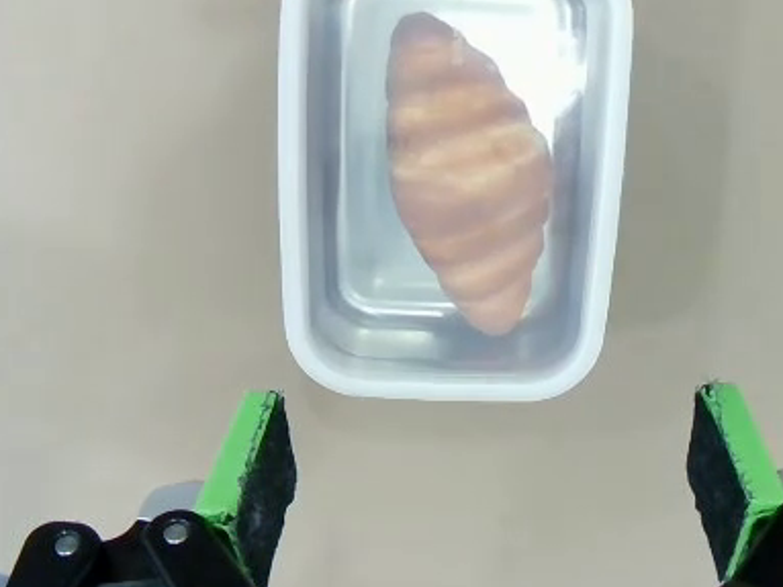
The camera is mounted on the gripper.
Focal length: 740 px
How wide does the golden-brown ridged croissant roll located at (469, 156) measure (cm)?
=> 6.5 centimetres.
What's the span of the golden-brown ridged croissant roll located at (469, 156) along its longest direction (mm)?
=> 124 millimetres.
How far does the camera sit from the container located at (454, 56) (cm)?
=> 30.4 centimetres.
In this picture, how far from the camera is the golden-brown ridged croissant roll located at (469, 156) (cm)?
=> 29.5 centimetres.
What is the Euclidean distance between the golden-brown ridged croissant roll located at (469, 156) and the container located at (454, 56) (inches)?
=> 1.7 inches.
